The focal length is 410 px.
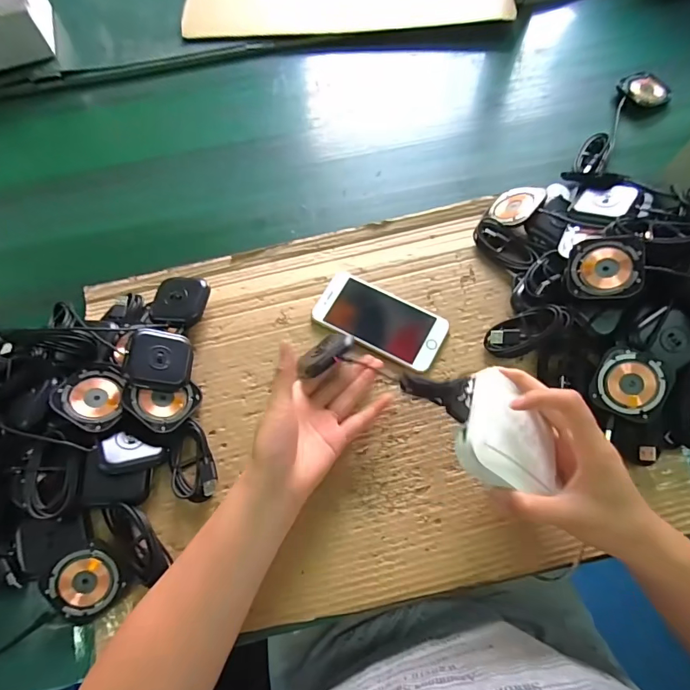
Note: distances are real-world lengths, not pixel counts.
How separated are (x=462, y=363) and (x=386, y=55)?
0.496m

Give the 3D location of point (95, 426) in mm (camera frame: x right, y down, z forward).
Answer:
(-222, 74, 363)

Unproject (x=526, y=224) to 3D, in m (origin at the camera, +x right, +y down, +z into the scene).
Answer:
(0.203, -0.132, 0.475)

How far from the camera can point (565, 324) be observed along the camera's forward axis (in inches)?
15.42

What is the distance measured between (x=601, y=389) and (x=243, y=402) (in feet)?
1.120

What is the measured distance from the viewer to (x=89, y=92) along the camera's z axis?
649mm

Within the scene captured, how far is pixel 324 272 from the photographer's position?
47.5cm

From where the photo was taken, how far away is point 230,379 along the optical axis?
425 mm

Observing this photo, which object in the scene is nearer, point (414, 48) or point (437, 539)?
point (437, 539)

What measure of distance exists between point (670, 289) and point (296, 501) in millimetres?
386

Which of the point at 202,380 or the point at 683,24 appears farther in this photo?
the point at 683,24

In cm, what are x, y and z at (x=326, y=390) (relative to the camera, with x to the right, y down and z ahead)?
(-1.8, 4.5, 39.1)

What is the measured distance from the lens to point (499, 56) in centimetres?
66.0

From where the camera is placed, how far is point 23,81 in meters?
0.626

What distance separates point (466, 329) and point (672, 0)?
2.307 feet

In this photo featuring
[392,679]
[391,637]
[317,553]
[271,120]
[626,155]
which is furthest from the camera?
[271,120]

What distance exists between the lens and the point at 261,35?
659 mm

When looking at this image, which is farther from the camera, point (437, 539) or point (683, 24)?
point (683, 24)

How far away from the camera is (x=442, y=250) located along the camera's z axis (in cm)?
48.3

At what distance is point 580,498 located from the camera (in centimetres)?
27.6

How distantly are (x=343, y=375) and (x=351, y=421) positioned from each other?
1.91 inches

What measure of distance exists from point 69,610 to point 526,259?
1.802 feet

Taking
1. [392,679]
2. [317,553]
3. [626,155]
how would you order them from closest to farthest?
[392,679]
[317,553]
[626,155]
